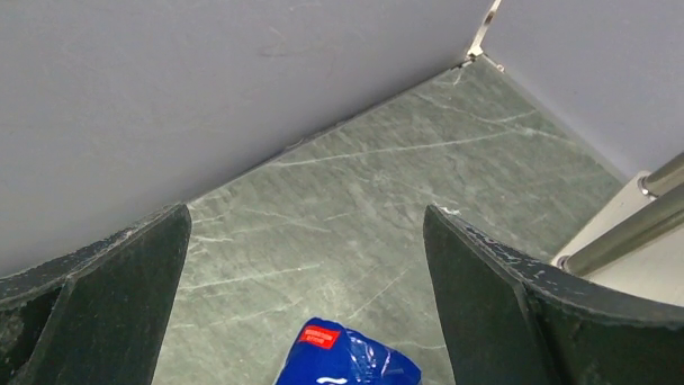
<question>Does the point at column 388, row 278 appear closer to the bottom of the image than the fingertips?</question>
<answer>yes</answer>
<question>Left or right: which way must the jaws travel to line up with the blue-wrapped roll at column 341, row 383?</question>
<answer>right</answer>
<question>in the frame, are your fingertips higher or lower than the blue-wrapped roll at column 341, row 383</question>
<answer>higher</answer>
